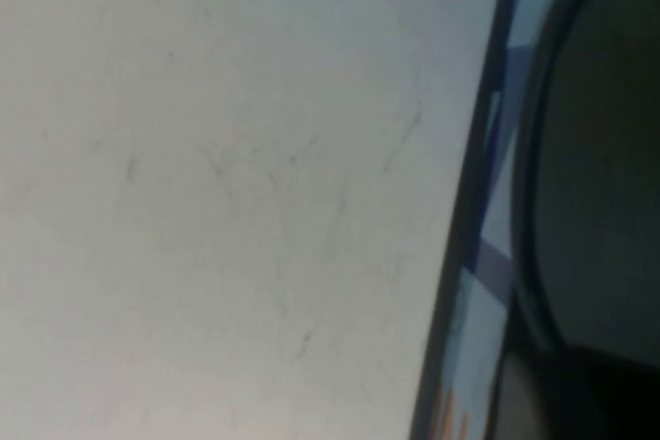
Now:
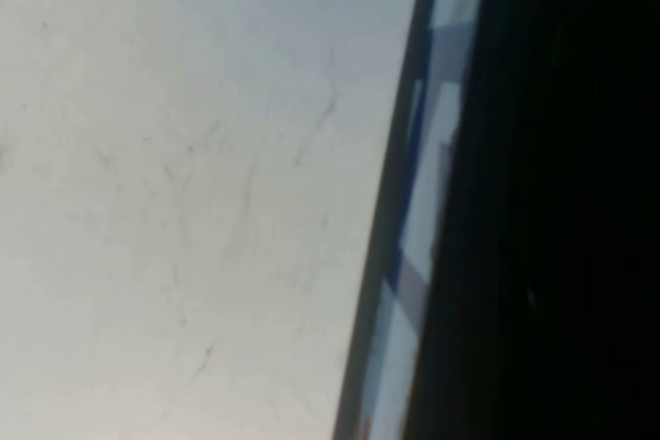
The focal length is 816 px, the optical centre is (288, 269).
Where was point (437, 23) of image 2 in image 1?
[513, 44]
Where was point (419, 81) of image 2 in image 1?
[496, 93]
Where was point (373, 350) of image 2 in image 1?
[455, 334]
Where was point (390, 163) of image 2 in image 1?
[471, 167]
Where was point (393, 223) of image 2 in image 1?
[474, 220]
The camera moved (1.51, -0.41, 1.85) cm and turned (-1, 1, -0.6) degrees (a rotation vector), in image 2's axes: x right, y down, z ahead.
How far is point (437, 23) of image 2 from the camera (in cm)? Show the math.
In image 1: (513, 44)
Lens distortion: small
Without the rotation = (513, 44) rotated by (1, -1, 0.6) degrees = (501, 32)
Disparity in x = 501 - 437 = 64 px
Pixels from centre = 501 - 288 = 213 px
Depth = (focal length × move right - pixels from centre × move ahead) / disparity = (816 × 1.51 - 213 × 1.85) / 64 = (1232.16 - 394.05) / 64 = 838.11 / 64 = 13.1 cm
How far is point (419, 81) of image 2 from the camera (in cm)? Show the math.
In image 1: (496, 93)
Lens distortion: small
Without the rotation = (496, 93) rotated by (1, -1, 0.6) degrees = (484, 81)
Disparity in x = 484 - 419 = 65 px
Pixels from centre = 484 - 288 = 196 px
Depth = (focal length × move right - pixels from centre × move ahead) / disparity = (816 × 1.51 - 196 × 1.85) / 65 = (1232.16 - 362.6) / 65 = 869.56 / 65 = 13.4 cm
